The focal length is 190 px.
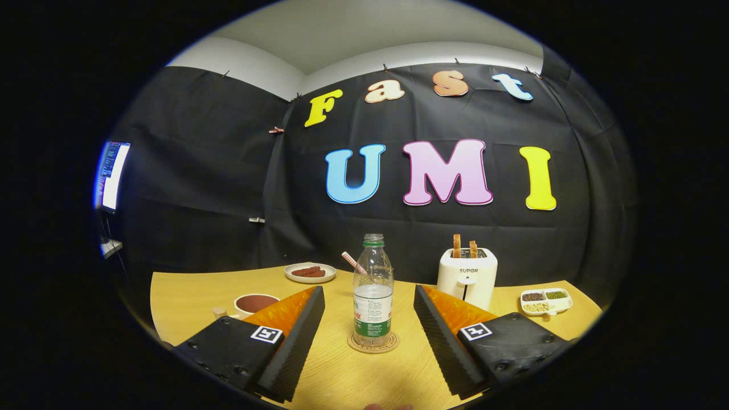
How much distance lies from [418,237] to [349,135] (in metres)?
0.69

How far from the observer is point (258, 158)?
42.85 inches

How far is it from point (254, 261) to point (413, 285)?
3.240 ft

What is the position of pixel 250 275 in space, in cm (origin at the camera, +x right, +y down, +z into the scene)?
(-47.0, 28.9, 58.7)

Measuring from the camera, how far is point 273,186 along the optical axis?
1.12 m

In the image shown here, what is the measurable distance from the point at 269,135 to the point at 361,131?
795mm

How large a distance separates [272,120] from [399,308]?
5.231ft

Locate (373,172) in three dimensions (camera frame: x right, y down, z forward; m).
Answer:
(0.016, -0.198, 0.806)

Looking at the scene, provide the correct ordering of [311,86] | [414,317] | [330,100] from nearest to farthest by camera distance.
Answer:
[414,317], [330,100], [311,86]

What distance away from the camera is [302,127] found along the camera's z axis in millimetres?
1127

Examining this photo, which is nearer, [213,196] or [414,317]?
[414,317]

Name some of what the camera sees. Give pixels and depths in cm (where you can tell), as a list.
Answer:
- clear plastic bottle (373, 291)
- round cork coaster (373, 349): 22.6 cm
- wooden table (188, 291)
- striped straw (353, 262)
- white cup (253, 304): 23.9 cm
- white toaster (466, 275): 29.1 cm

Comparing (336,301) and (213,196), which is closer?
(336,301)

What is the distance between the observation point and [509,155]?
1.824ft

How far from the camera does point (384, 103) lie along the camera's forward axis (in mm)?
853

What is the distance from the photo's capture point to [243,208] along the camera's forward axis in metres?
0.98

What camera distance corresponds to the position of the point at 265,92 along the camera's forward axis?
41.78 inches

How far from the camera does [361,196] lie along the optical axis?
32.14 inches
